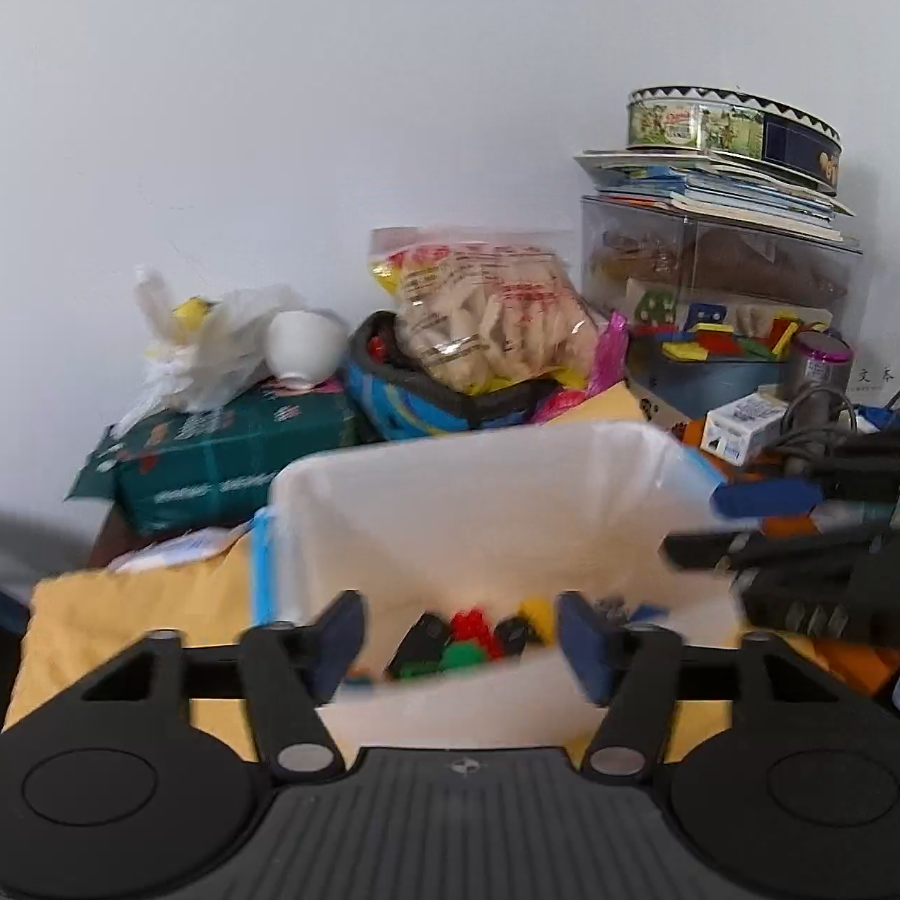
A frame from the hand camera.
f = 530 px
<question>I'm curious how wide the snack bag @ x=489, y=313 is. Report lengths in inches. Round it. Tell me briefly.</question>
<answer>Probably around 8 in.</answer>
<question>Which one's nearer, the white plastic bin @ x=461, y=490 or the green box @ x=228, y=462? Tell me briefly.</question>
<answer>The white plastic bin, by the look of it.</answer>
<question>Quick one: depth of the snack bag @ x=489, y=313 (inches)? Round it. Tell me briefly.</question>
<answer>Close to 20 in.</answer>
